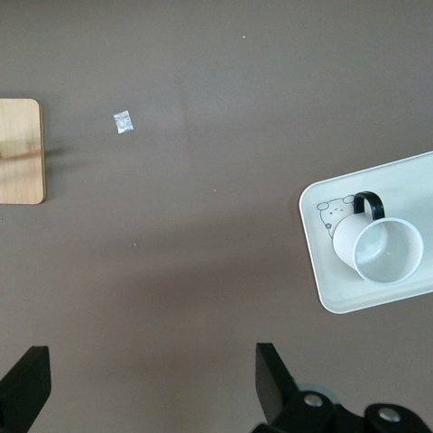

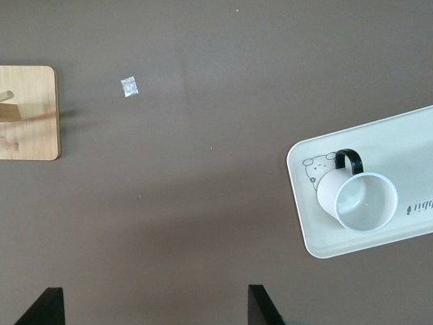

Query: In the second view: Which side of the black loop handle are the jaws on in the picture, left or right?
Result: Left.
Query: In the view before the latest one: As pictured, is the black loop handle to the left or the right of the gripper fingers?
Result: Right.
